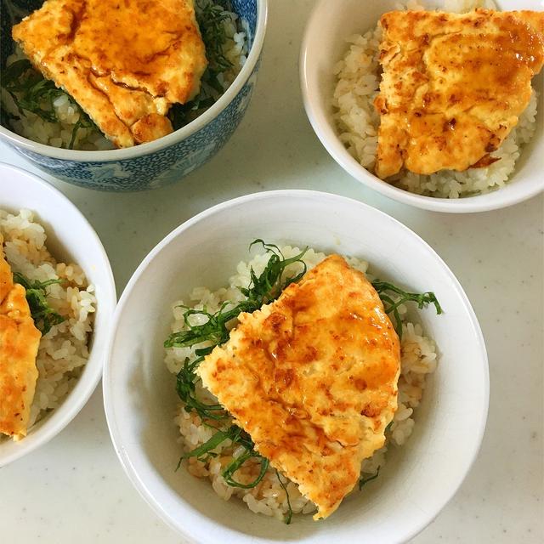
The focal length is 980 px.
The width of the partially visible bowl near (x=212, y=269) is one hundred forty-four millimetres.
The white rice near (x=269, y=485) is roughly one hundred four millimetres across.
The white rice near (x=269, y=485) sits three hundred eighty-one millimetres from the camera.
By my estimate, the partially visible bowl near (x=212, y=269) is three hundred ninety-nine millimetres from the camera.
The width across the browned chicken patty near (x=312, y=380) works out to seventy-two millimetres.
